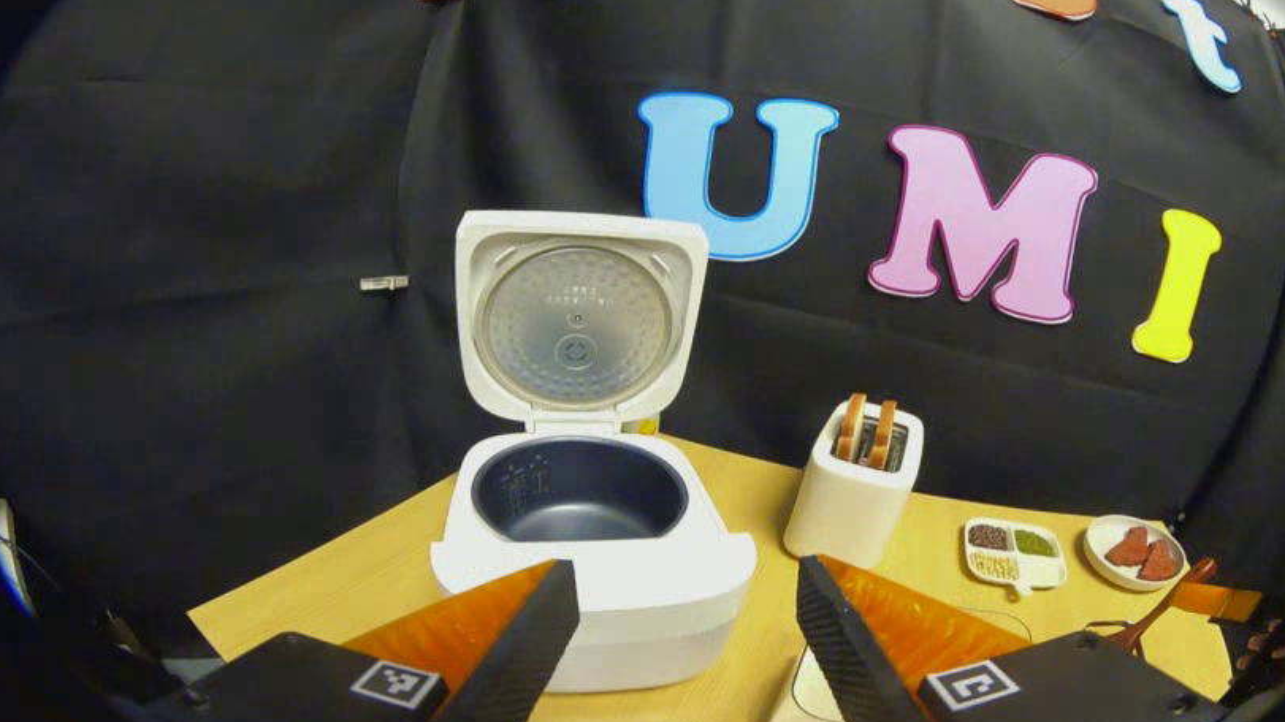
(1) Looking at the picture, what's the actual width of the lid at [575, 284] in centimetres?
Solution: Approximately 24.2 cm.
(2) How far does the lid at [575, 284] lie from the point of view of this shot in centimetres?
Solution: The camera is 48.0 cm from the lid at [575, 284].
